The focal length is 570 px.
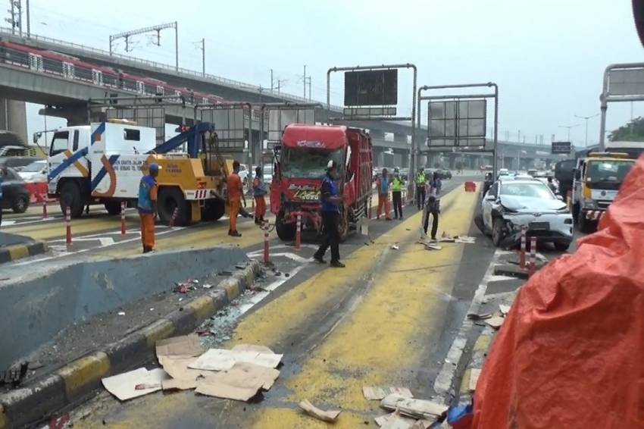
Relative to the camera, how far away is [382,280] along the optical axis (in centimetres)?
959

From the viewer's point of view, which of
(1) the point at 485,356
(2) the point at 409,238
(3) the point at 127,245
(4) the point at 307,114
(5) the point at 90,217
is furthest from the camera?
(4) the point at 307,114

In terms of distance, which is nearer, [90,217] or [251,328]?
[251,328]

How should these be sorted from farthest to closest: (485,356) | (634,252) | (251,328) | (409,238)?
(409,238), (251,328), (485,356), (634,252)

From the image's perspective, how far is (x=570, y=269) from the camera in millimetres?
2129

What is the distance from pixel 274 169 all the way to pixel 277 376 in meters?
9.43

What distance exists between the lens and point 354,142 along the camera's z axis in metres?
15.3

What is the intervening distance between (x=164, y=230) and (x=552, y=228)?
10.1 metres

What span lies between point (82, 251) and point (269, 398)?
8.52 m

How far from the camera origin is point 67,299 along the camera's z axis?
585cm

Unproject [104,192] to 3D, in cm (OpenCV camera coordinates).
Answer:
(-675, -67, 1778)

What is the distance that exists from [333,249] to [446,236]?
5.50m

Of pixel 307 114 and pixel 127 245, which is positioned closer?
pixel 127 245

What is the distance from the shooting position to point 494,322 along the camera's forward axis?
6969 millimetres

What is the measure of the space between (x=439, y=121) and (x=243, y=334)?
20.8 m

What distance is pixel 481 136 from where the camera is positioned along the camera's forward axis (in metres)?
25.0

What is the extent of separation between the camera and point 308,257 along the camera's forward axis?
11727 millimetres

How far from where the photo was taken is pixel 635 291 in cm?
188

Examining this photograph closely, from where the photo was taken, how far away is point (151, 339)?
586cm

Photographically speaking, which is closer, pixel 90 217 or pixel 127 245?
pixel 127 245

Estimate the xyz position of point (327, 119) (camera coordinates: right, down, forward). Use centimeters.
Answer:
(24, -409, 2459)

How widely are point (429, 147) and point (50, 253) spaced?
18200 millimetres

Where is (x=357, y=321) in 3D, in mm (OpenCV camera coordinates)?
(448, 1334, 7113)
